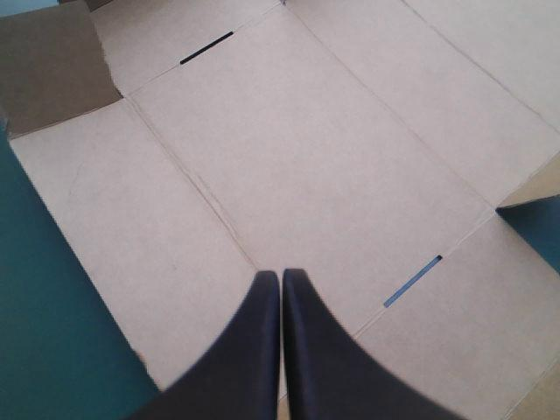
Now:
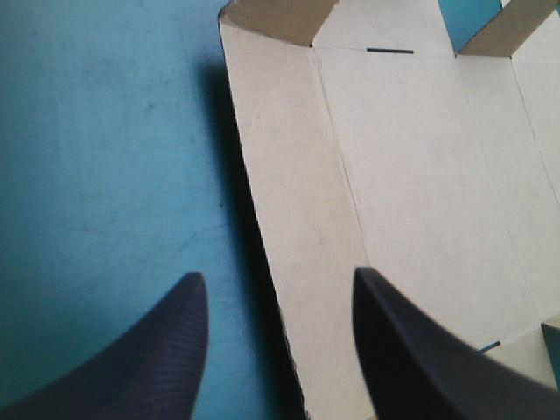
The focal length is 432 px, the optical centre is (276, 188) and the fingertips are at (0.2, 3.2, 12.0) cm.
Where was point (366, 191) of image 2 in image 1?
[223, 190]
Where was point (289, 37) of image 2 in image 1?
[89, 106]
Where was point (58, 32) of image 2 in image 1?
out of view
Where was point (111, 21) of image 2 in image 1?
out of view
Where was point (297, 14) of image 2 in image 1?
[76, 87]
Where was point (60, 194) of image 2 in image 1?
out of view
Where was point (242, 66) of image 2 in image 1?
[44, 161]
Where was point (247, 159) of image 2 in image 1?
[70, 238]
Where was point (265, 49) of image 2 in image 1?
[67, 131]
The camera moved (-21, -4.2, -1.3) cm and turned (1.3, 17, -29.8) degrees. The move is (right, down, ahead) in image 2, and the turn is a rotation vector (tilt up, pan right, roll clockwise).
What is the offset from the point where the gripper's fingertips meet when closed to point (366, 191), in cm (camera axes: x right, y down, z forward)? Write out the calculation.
Match in image 1: (223, 190)
Lens distortion: small
Without the rotation = (223, 190) rotated by (-1.3, -17, 29.8) degrees = (94, 137)
Shift in x = 94 − 366 = -272 px
Pixels from centre = 94 − 276 = -182 px
Depth = (focal length × move right − pixels from centre × move ahead) ÷ shift = (432 × (-21) − (-182) × (-1.3)) ÷ (-272) = (-9072 − 236.6) ÷ (-272) = -9308.6 ÷ (-272) = 34.2 cm
Right of the camera = (x − centre x) × depth ÷ focal length = (366 − 276) × 34.2 ÷ 432 = 7.1 cm
Down from the camera = (y − centre y) × depth ÷ focal length = (191 − 188) × 34.2 ÷ 432 = 0.2 cm
Offset = (right, down, depth) − fingertips = (7.1, 0.2, 34.2) − (0.2, 3.2, 12.0) = (6.9, -3.0, 22.2) cm
Between the fingers? no
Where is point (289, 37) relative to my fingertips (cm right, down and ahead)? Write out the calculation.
Match in image 1: (89, 106)
Lens distortion: small
Without the rotation = (89, 106) rotated by (-1.3, -17, 29.8) degrees = (-1, -30)
Shift in x = -1 − 289 = -290 px
Pixels from centre = -1 − 276 = -277 px
Depth = (focal length × move right − pixels from centre × move ahead) ÷ shift = (432 × (-21) − (-277) × (-1.3)) ÷ (-290) = (-9072 − 360.1) ÷ (-290) = -9432.1 ÷ (-290) = 32.5 cm
Right of the camera = (x − centre x) × depth ÷ focal length = (289 − 276) × 32.5 ÷ 432 = 1.0 cm
Down from the camera = (y − centre y) × depth ÷ focal length = (37 − 188) × 32.5 ÷ 432 = -11.4 cm
Offset = (right, down, depth) − fingertips = (1.0, -11.4, 32.5) − (0.2, 3.2, 12.0) = (0.8, -14.6, 20.5) cm
Between the fingers? no
